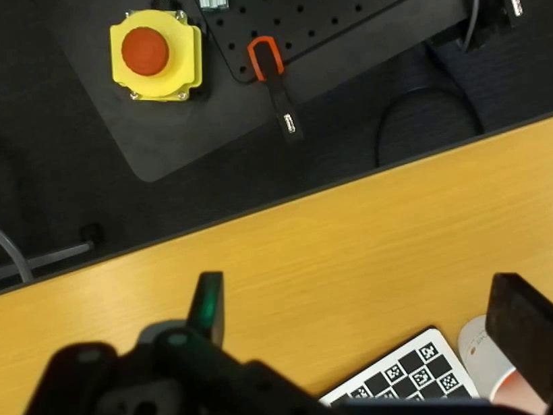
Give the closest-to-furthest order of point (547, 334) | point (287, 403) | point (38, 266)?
point (287, 403) < point (547, 334) < point (38, 266)

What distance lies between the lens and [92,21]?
0.517 m

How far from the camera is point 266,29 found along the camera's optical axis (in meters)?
0.499

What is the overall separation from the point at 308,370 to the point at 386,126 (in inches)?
37.67

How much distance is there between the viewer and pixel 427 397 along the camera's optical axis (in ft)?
1.615

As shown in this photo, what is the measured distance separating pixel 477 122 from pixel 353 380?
104.0 centimetres

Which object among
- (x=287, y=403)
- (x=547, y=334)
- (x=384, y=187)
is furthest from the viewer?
(x=384, y=187)

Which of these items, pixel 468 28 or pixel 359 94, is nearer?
pixel 468 28

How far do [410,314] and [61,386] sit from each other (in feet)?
1.419

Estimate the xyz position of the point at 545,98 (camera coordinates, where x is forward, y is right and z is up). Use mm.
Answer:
(1324, 706, 286)

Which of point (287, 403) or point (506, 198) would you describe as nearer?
point (287, 403)

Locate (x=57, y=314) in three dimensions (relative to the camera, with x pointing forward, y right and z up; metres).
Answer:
(0.494, -0.222, -0.108)

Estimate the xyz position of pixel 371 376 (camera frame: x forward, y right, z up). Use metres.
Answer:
(0.487, 0.094, -0.167)

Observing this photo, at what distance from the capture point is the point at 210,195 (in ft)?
4.480

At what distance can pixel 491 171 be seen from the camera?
456 millimetres

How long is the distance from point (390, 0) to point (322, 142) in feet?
2.785

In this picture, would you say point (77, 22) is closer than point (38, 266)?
Yes

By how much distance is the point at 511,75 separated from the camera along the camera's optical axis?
131.6 centimetres

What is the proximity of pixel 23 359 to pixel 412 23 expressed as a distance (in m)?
0.526

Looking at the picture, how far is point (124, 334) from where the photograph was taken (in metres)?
0.496

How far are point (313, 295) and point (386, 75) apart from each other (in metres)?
0.970

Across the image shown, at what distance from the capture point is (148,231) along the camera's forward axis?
54.53 inches

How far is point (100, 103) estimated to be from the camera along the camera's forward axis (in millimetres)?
538
